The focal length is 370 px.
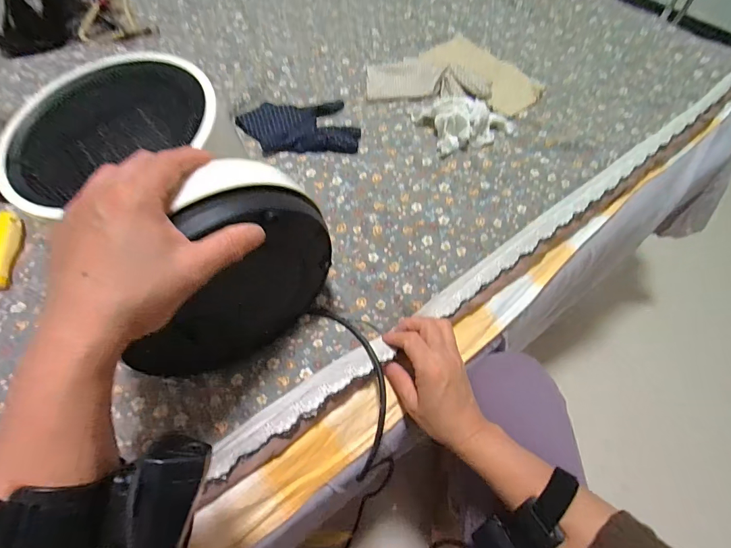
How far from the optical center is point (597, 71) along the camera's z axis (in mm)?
582

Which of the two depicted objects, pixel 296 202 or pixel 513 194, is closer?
pixel 296 202

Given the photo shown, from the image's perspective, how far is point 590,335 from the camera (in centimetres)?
127.1

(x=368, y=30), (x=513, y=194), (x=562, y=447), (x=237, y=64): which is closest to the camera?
(x=562, y=447)

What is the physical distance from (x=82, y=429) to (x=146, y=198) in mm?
124

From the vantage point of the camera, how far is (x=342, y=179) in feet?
1.518

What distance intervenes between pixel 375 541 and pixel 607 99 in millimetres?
857

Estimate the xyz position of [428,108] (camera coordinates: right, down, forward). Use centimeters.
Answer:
(8.4, -22.0, 49.9)

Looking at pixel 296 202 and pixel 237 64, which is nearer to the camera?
pixel 296 202

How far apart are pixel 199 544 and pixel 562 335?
4.355ft

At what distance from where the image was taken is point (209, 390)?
346 millimetres

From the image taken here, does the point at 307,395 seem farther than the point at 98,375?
Yes

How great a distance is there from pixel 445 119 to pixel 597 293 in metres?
0.970

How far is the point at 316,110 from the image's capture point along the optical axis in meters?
0.524

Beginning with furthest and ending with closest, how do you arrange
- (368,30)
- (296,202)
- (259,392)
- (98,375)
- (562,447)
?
1. (368,30)
2. (562,447)
3. (259,392)
4. (296,202)
5. (98,375)

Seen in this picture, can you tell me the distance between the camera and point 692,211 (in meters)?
0.721

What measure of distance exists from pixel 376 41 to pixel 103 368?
0.635 m

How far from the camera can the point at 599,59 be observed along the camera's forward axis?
59.6cm

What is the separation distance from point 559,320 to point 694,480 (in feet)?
1.878

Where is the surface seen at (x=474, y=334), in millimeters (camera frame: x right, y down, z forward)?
(130, 72, 445)

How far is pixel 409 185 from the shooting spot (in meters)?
0.461

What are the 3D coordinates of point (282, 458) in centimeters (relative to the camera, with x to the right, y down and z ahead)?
(-8.0, 17.7, 35.9)

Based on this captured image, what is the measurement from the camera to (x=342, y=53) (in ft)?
1.987
